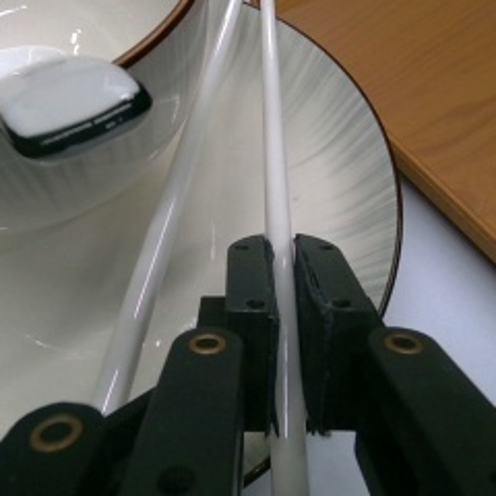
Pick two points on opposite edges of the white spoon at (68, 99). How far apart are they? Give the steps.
Physical size ≈ 1.7 cm
Edge pixels: (0, 127), (130, 75)
Apparent size = √((130 − 0)² + (127 − 75)²) = 140 px
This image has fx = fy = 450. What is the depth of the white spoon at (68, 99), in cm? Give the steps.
Depth = focal length × physical size / apparent size = 450 × 1.7 / 140 = 5.5 cm
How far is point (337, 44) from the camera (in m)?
0.187
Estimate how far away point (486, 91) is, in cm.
17.5
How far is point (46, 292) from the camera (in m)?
0.130
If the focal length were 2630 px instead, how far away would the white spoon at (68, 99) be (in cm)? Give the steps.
Depth = focal length × physical size / apparent size = 2630 × 1.7 / 140 = 31.9 cm
